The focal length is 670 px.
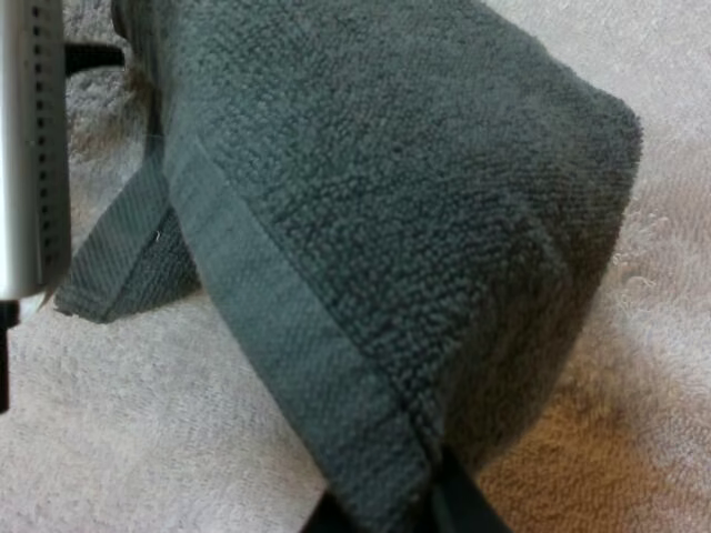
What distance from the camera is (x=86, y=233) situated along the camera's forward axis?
0.258 meters

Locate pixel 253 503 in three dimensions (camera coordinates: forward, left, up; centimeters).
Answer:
(25.2, 4.1, -8.4)

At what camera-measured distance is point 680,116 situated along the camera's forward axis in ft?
0.816

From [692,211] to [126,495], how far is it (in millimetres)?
233

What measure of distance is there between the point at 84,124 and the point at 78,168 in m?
0.017

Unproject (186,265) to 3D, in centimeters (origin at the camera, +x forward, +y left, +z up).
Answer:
(23.7, 6.2, 0.4)

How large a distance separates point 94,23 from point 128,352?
0.126 meters

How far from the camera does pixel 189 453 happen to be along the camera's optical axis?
25.3 centimetres

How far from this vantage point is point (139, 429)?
0.254 metres

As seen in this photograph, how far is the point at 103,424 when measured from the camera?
25.5cm

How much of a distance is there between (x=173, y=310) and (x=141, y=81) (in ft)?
0.286

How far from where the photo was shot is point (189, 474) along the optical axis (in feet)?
0.830

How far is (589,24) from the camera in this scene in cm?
25.2

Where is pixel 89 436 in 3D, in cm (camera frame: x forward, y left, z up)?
(25.5, 10.2, -6.0)

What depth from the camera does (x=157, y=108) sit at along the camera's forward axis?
256mm

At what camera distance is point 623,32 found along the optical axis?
0.251 meters

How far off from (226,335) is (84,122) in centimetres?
9.8

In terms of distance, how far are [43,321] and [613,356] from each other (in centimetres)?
21.2
